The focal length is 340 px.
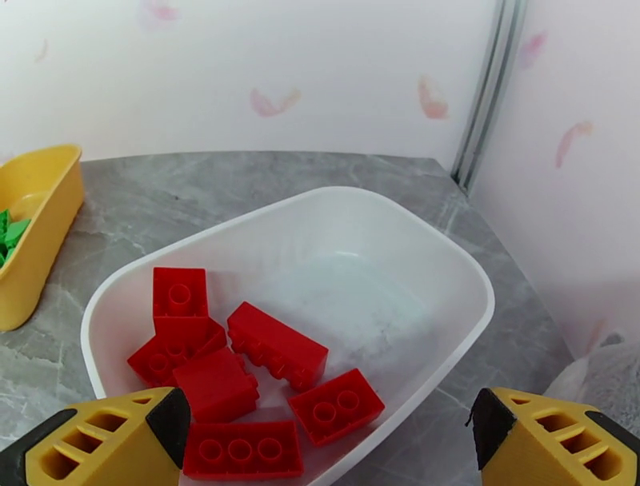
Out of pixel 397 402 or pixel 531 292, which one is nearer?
pixel 397 402

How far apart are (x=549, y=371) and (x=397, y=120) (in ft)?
1.240

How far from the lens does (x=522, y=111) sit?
1.222ft

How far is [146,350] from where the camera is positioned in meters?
0.181

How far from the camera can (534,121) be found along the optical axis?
1.157 feet

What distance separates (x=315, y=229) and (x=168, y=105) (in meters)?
0.284

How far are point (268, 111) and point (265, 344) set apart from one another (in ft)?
1.081

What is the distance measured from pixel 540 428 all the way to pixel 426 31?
460 mm

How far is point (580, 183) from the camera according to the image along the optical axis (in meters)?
0.293

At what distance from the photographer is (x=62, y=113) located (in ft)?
1.108

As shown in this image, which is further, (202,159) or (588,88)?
(202,159)

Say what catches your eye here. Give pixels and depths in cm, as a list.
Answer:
- white tub (383,241): 27.8 cm
- red bricks (276,344): 19.1 cm

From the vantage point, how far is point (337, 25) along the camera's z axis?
355 millimetres

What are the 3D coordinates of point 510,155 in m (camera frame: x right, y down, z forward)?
(0.254, -0.124, 0.407)

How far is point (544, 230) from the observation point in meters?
0.356

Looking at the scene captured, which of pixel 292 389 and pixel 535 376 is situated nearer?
pixel 292 389

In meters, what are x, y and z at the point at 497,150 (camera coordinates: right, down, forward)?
(0.246, -0.137, 0.434)

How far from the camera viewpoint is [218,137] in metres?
0.427
